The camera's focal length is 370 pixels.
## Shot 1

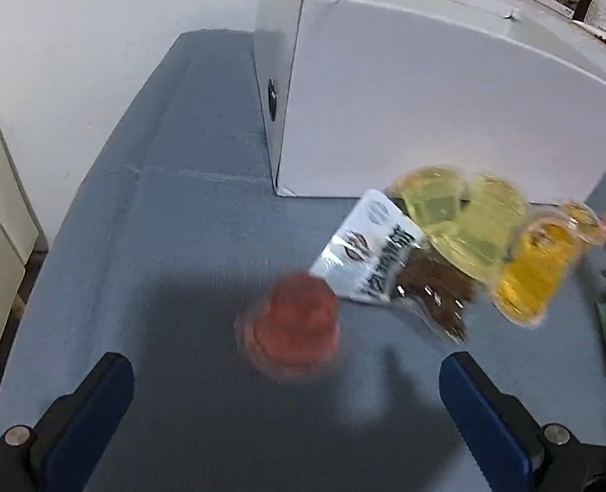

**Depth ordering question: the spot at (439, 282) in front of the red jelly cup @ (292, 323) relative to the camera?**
no

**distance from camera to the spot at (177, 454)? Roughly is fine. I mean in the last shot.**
5 inches

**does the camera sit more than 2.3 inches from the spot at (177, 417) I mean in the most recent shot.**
yes

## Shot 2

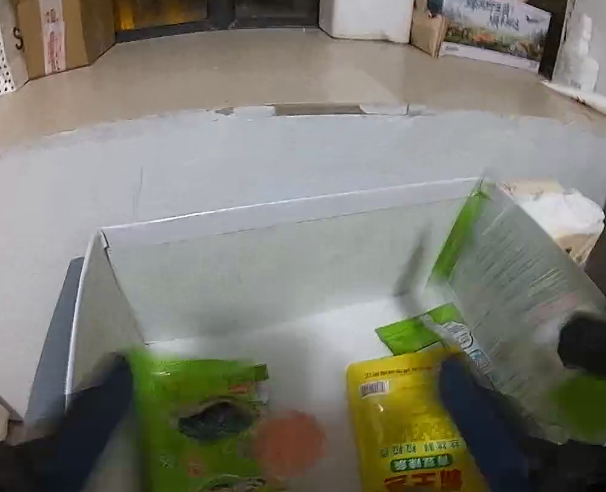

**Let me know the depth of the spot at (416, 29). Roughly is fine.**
24 inches

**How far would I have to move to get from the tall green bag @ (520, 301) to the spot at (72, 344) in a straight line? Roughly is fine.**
11 inches

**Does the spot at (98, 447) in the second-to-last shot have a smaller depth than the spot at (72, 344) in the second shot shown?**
yes

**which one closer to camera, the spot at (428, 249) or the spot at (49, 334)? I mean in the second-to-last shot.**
the spot at (49, 334)

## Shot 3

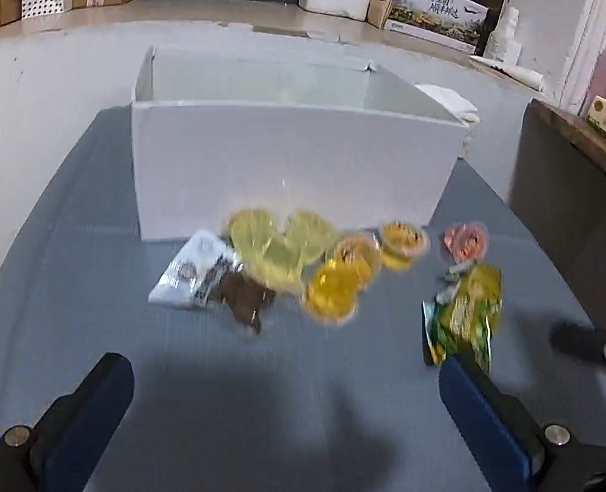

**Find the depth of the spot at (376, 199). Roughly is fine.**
13 inches

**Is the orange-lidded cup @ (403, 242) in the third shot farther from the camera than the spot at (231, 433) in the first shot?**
yes

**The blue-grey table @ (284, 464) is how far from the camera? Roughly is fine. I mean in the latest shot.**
7 inches

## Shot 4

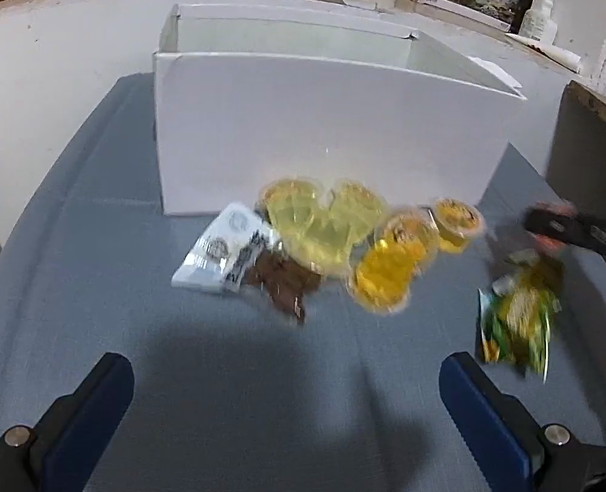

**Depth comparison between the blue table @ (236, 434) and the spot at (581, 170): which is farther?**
the spot at (581, 170)

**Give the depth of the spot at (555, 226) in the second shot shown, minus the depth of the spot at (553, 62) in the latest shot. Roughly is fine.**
-12 inches

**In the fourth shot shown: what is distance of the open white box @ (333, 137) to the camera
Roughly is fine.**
10 inches

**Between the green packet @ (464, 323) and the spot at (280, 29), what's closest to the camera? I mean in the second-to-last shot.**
the green packet @ (464, 323)

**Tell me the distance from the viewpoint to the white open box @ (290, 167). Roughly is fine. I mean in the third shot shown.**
11 inches

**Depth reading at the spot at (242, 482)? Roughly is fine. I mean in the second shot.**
7 inches

